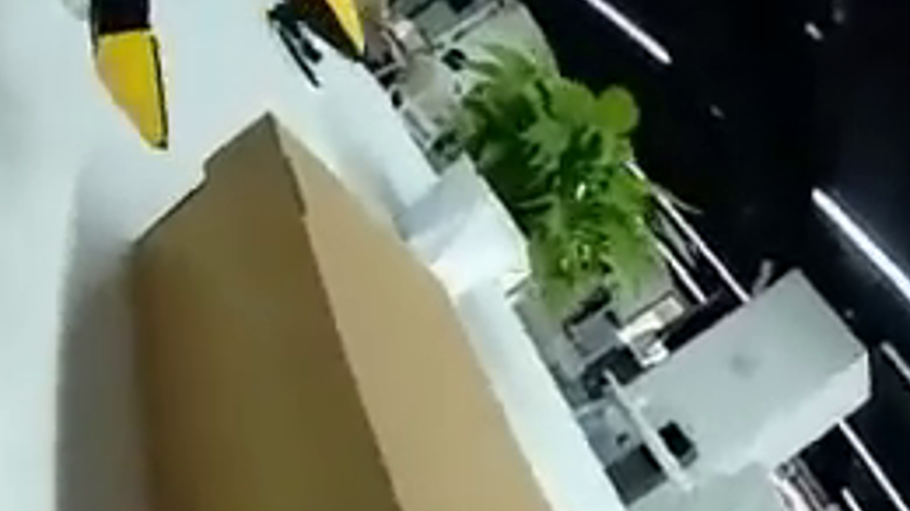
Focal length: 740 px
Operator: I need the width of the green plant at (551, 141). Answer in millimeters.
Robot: about 188 mm
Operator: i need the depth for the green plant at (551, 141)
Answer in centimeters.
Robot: about 83.4 cm
